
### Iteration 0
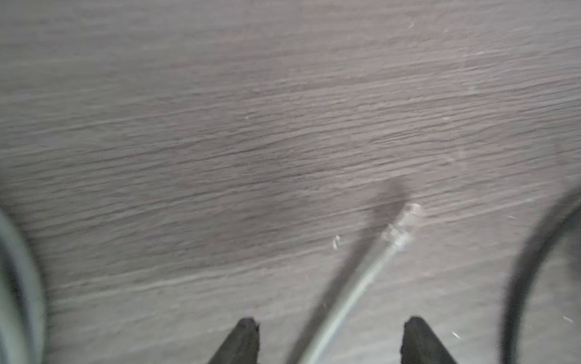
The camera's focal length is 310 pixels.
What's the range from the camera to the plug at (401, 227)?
15.8 cm
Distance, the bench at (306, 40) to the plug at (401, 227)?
10.6 cm
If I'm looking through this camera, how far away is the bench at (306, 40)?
16.4 cm
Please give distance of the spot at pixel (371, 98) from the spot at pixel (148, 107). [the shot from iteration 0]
11.3 cm

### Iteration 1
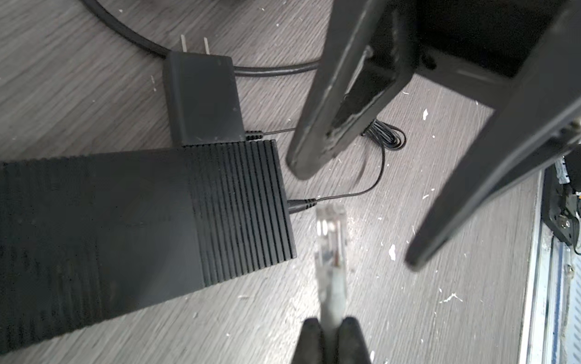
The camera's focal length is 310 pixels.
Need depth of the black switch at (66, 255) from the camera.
13.6 cm
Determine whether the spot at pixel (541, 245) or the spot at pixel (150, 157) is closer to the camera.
the spot at pixel (150, 157)
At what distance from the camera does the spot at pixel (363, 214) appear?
24.1 cm
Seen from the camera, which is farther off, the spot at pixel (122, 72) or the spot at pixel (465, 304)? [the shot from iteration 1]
the spot at pixel (465, 304)
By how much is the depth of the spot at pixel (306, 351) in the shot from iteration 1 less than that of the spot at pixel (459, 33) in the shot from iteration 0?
8.5 cm
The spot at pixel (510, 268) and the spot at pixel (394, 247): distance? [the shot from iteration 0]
6.6 cm
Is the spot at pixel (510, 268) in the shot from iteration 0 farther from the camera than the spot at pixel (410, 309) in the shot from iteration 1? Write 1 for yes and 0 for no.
0
